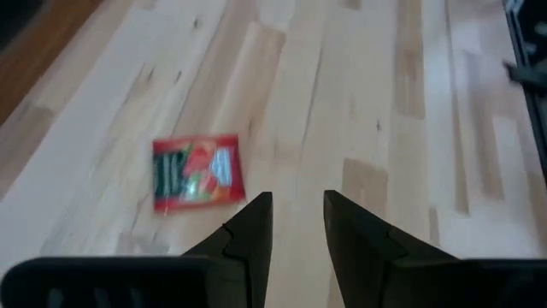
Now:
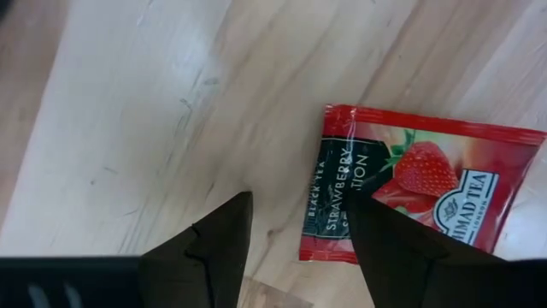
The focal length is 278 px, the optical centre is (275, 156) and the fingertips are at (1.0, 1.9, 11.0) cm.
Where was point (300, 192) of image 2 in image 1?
[152, 179]
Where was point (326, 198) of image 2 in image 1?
[163, 177]
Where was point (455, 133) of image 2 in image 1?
[208, 138]
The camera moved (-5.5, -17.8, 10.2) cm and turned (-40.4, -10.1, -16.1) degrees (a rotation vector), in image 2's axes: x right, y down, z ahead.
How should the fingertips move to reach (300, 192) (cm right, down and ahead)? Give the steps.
Same point in image 1: (152, 179)
Lens distortion: small
Corrected for the turn = (152, 179) rotated by (40.4, 10.1, 16.1) degrees = (214, -75)
Shift in y = -75 - 192 = -267 px
Pixels from centre = -75 - 156 = -231 px
Depth = (focal length · move down - pixels from centre · move ahead) / shift = (278 · (-17.8) - (-231) · 10.2) / (-267) = (-4948.4 - (-2356.2)) / (-267) = -2592.2 / (-267) = 9.7 cm
Right of the camera = (x - centre x) · depth / focal length = (300 - 275) · 9.7 / 278 = 0.9 cm
Down from the camera = (y - centre y) · depth / focal length = (192 - 156) · 9.7 / 278 = 1.3 cm
From the fingertips = (right, down, depth) - fingertips = (0.9, 1.3, 9.7) - (1.0, 1.9, 11.0) = (-0.1, -0.6, -1.3) cm
Between the fingers? maybe
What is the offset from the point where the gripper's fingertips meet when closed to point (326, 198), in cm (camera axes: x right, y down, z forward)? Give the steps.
Same point in image 1: (163, 177)
Lens distortion: small
Corrected for the turn = (163, 177) rotated by (40.4, 10.1, 16.1) degrees = (227, -74)
Shift in y = -74 - 198 = -272 px
Pixels from centre = -74 - 156 = -230 px
Depth = (focal length · move down - pixels from centre · move ahead) / shift = (278 · (-17.8) - (-230) · 10.2) / (-272) = (-4948.4 - (-2346)) / (-272) = -2602.4 / (-272) = 9.6 cm
Right of the camera = (x - centre x) · depth / focal length = (326 - 275) · 9.6 / 278 = 1.8 cm
Down from the camera = (y - centre y) · depth / focal length = (198 - 156) · 9.6 / 278 = 1.5 cm
From the fingertips = (right, down, depth) - fingertips = (1.8, 1.5, 9.6) - (1.0, 1.9, 11.0) = (0.8, -0.4, -1.4) cm
Between the fingers? yes
